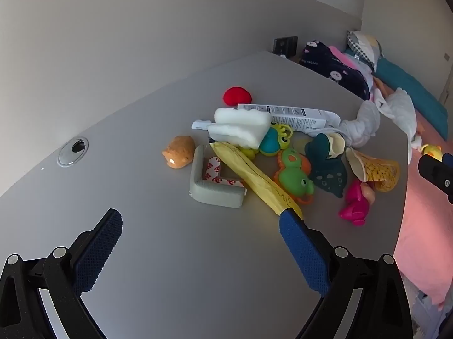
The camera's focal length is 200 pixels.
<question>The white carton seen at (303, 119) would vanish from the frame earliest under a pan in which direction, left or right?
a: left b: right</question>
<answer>a</answer>
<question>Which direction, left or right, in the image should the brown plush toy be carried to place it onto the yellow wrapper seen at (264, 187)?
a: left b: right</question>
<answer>b</answer>
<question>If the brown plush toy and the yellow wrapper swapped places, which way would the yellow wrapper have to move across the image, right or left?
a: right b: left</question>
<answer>b</answer>
